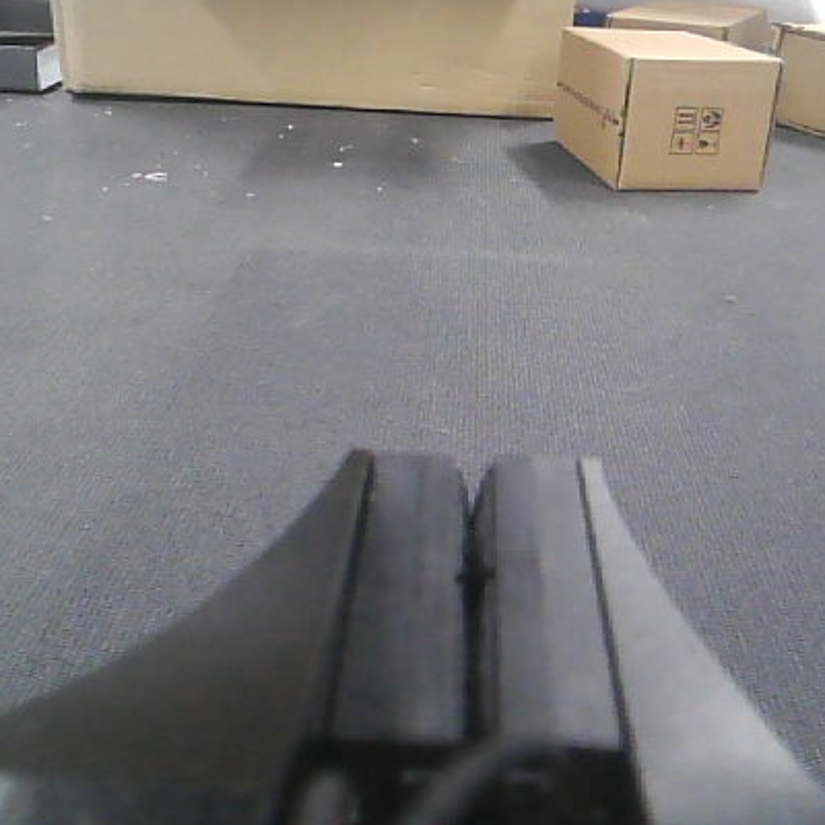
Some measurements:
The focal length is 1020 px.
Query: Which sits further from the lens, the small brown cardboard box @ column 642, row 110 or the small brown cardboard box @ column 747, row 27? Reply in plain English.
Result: Comparing the small brown cardboard box @ column 747, row 27 with the small brown cardboard box @ column 642, row 110, the object at greater depth is the small brown cardboard box @ column 747, row 27.
